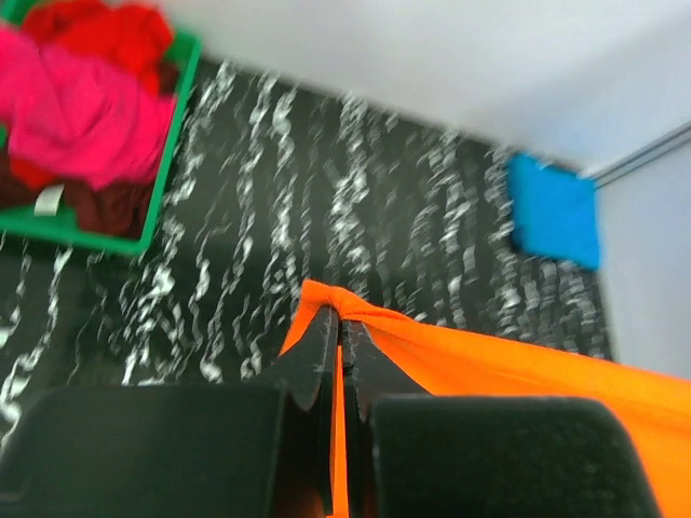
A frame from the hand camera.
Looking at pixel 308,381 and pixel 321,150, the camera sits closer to pixel 308,381.
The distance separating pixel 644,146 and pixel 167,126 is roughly 96 cm.
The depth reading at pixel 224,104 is 70 cm.
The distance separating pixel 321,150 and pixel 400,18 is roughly 24 cm.
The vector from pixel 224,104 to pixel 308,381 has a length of 72 cm.
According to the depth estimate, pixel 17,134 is 50 cm from the camera.
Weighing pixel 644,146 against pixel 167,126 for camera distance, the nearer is pixel 167,126.
